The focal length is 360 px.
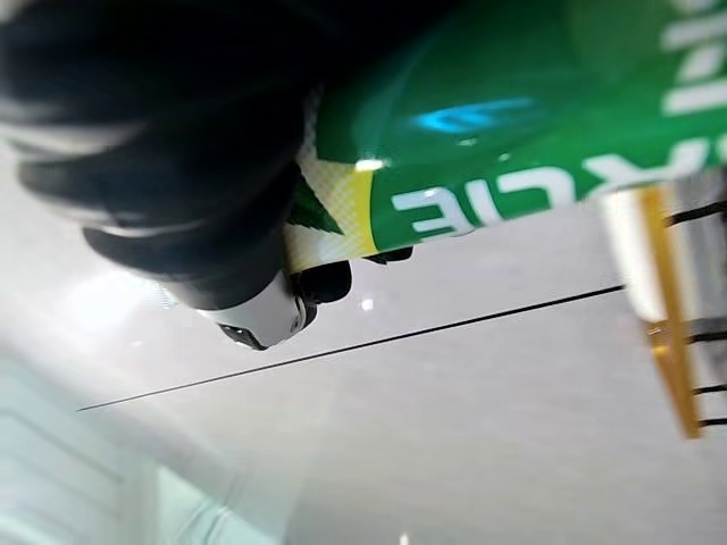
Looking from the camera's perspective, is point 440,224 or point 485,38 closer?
point 485,38

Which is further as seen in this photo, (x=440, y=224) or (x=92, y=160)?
(x=440, y=224)

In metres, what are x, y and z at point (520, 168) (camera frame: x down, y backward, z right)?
(-0.022, -0.065, 0.032)

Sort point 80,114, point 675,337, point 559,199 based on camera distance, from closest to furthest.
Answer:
1. point 80,114
2. point 559,199
3. point 675,337

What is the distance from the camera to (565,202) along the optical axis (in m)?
0.069

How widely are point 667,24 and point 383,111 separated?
0.137 feet

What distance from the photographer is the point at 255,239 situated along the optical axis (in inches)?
2.89

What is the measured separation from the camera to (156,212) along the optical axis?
6.0 cm

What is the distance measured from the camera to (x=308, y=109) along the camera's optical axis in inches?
2.84

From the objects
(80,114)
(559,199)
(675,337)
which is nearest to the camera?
(80,114)

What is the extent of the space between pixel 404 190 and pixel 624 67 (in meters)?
0.038

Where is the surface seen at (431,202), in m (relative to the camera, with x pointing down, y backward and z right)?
(-0.018, -0.076, 0.018)

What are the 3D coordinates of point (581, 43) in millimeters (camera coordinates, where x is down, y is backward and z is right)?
(-36, -52, 34)

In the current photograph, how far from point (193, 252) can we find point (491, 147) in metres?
0.058

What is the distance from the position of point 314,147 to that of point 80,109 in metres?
0.041

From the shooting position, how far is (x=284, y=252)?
96 mm

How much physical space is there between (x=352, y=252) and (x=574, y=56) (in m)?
0.057

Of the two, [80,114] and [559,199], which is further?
[559,199]

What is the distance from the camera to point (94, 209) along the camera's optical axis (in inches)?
2.35

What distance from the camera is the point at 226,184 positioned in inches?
2.45

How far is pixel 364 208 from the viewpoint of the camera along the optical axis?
8.2 cm

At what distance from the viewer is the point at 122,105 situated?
48 mm
